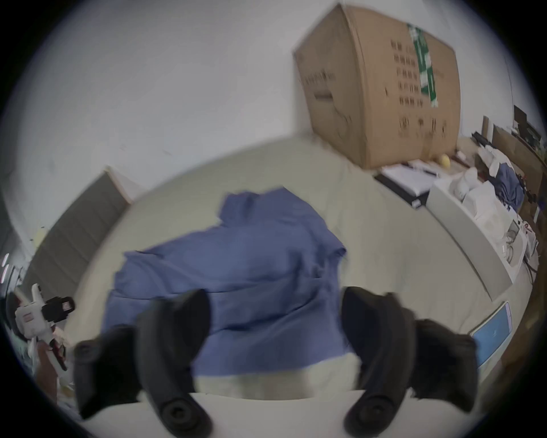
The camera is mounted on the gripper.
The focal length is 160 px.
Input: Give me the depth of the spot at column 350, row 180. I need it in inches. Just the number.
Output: 16.2
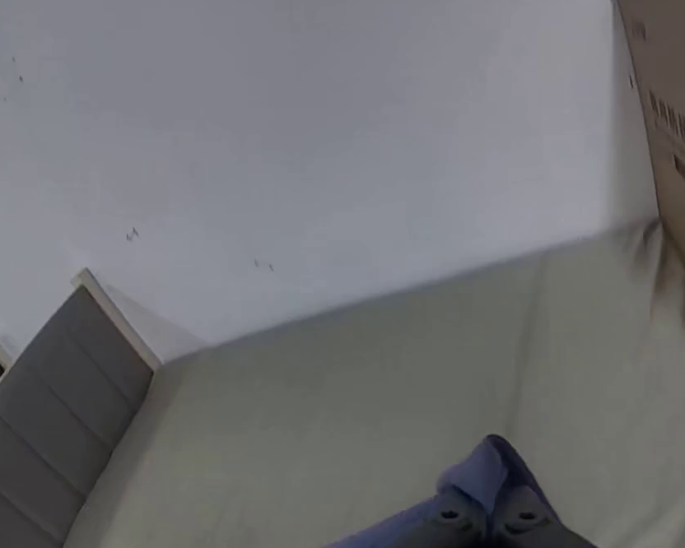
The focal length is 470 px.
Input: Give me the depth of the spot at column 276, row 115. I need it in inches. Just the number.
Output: 38.1
